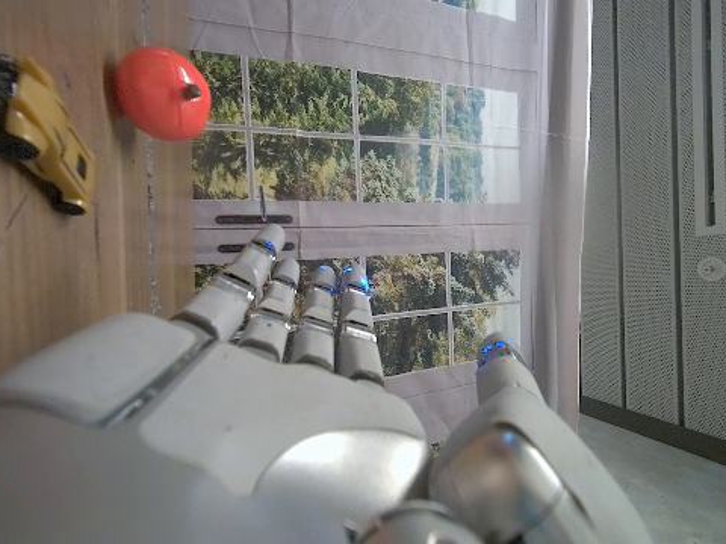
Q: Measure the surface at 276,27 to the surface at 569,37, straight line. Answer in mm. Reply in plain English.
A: Measured point to point, the surface at 276,27 and the surface at 569,37 are 559 millimetres apart.
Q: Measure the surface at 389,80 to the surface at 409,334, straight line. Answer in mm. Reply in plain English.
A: Measured point to point, the surface at 389,80 and the surface at 409,334 are 434 millimetres apart.
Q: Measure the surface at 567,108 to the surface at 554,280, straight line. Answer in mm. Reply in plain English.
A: Measured point to point, the surface at 567,108 and the surface at 554,280 are 319 millimetres apart.
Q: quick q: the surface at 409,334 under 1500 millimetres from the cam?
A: yes
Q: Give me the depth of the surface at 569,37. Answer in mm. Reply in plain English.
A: The distance between the lens and the surface at 569,37 is 666 millimetres.
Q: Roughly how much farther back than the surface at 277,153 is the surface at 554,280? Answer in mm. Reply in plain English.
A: The depth of the surface at 554,280 minus the depth of the surface at 277,153 comes out to 104 millimetres.
